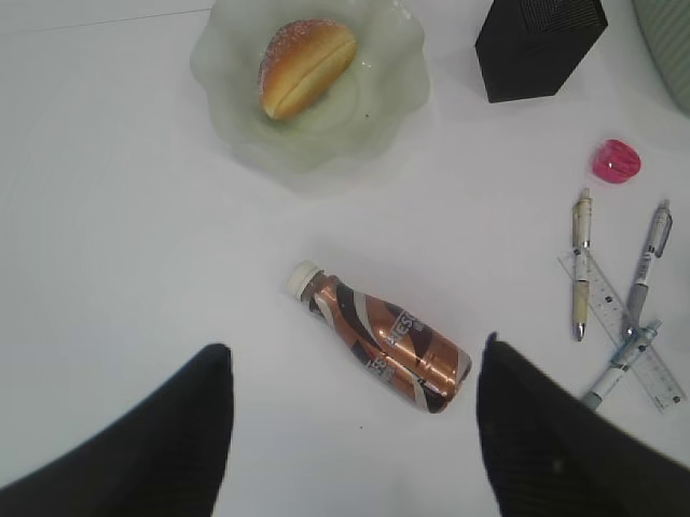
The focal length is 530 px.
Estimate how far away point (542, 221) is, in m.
0.512
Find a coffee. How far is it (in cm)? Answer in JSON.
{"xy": [377, 336], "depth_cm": 42.2}
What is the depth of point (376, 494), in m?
0.440
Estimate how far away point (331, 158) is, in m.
0.521
